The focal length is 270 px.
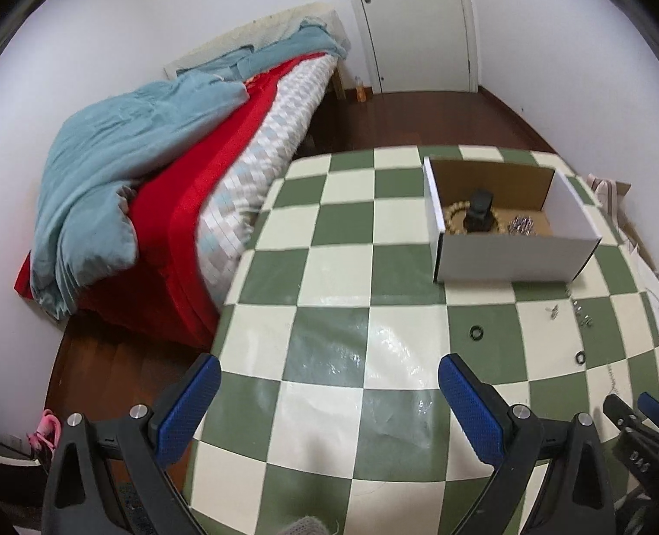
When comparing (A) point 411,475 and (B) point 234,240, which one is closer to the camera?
(A) point 411,475

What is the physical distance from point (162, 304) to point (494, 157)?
0.690 meters

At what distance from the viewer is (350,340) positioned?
0.239m

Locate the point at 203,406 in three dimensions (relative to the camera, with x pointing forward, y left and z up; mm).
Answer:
(83, 49, -53)

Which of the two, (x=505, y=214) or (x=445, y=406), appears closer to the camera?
(x=445, y=406)

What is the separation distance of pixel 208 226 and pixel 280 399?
0.926 ft

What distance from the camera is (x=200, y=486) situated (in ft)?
0.551

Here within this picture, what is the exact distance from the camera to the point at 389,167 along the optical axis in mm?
393

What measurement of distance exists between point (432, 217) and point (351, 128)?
1523 mm

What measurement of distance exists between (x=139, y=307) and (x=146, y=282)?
0.137 metres

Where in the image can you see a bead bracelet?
(451,213)

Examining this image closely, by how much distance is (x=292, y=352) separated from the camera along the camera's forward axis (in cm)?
24.4

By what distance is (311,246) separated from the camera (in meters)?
0.322

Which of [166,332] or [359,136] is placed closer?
[166,332]

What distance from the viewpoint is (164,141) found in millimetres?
496

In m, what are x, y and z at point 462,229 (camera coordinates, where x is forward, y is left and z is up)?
(0.283, -0.157, 0.046)

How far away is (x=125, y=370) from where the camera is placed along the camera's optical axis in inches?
31.13

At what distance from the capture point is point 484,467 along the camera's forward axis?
0.139 meters
